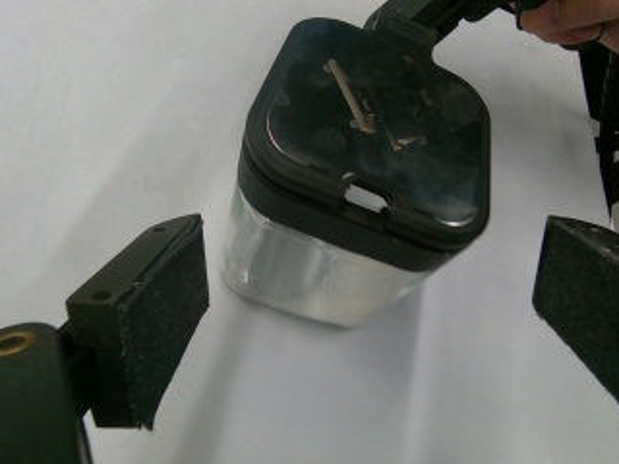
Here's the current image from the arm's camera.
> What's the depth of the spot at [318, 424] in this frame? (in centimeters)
about 16.3 cm
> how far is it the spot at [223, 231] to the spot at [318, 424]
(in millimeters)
about 91 mm
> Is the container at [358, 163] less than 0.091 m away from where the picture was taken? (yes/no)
no
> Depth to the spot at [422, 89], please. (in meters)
about 0.136 m
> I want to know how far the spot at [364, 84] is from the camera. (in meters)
about 0.130 m
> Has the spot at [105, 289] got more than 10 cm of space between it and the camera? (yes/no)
no
